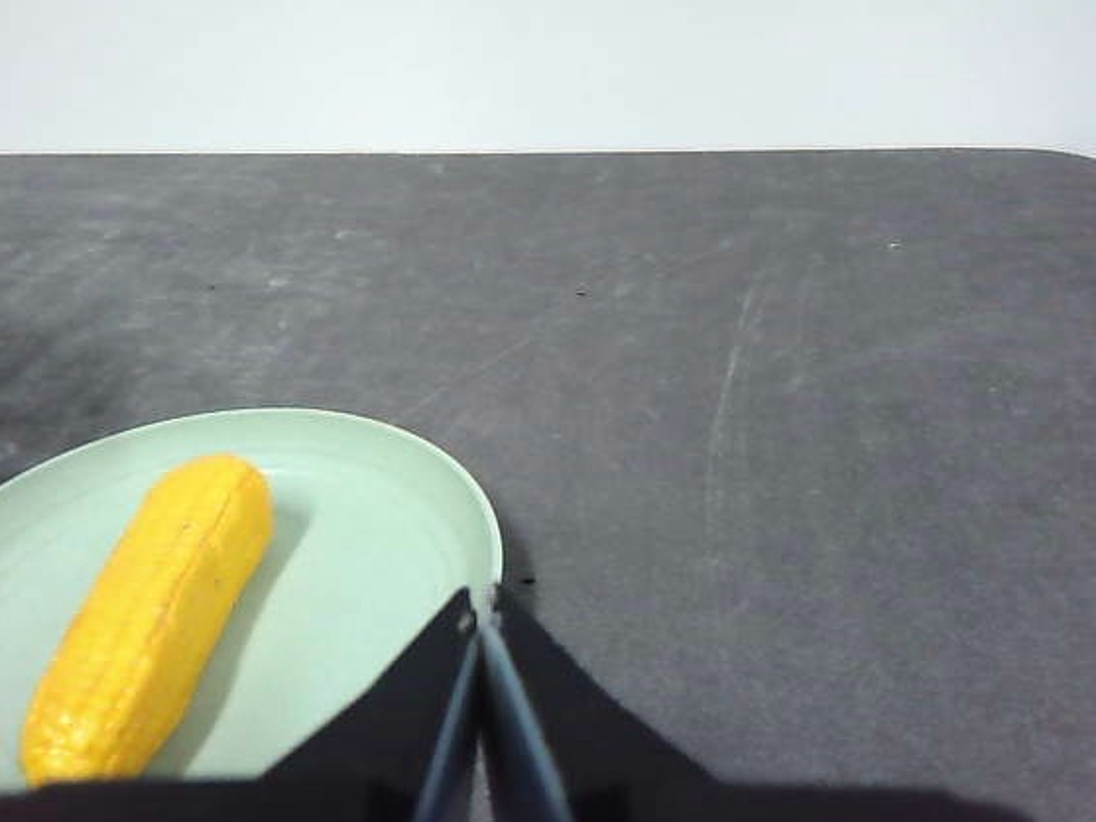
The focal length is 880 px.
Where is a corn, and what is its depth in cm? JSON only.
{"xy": [152, 616], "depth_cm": 25.4}
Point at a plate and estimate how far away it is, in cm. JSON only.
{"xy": [410, 541], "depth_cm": 32.6}
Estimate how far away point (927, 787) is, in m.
0.241
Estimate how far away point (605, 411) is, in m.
0.408
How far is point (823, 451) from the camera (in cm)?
37.3
